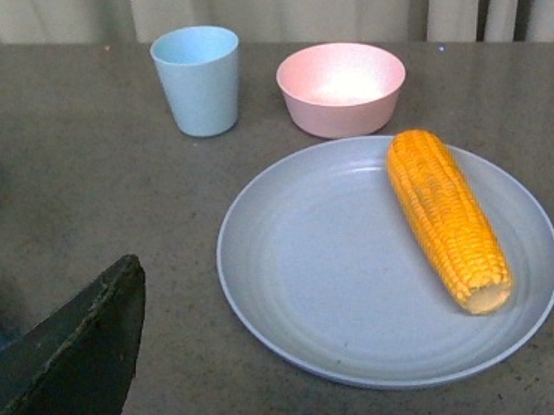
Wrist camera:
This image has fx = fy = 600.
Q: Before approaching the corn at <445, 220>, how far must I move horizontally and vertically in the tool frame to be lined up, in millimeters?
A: It's 60 mm to the right and 170 mm down in the gripper's frame.
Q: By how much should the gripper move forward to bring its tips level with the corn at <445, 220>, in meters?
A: Something like 0.229 m.
